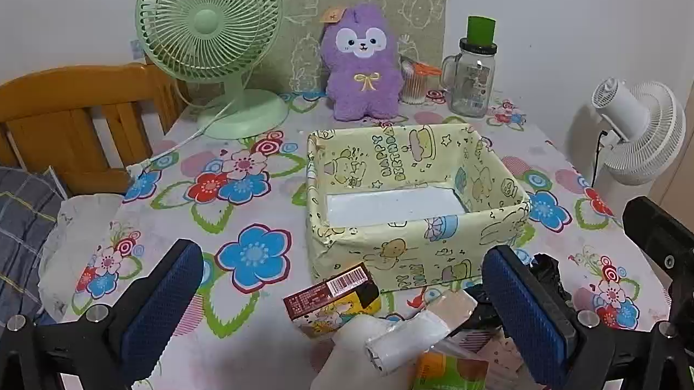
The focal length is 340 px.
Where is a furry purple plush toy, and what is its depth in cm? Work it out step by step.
Position in the image: (362, 62)
Edges: (327, 67), (398, 58)
Span in the image = sqrt((398 - 327)**2 + (67 - 58)**2) = 72 px
True span ~ 13.1 cm
Depth = focal length * true span / span in the image = 340 * 13.1 / 72 = 61.9 cm
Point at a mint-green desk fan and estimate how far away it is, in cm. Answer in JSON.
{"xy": [209, 21], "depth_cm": 39.9}
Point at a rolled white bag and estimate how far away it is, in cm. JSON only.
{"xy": [408, 340], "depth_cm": 21.6}
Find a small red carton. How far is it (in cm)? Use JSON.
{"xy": [329, 291], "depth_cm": 24.4}
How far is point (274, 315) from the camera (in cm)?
28.1
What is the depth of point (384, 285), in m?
0.287
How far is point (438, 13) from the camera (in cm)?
63.8
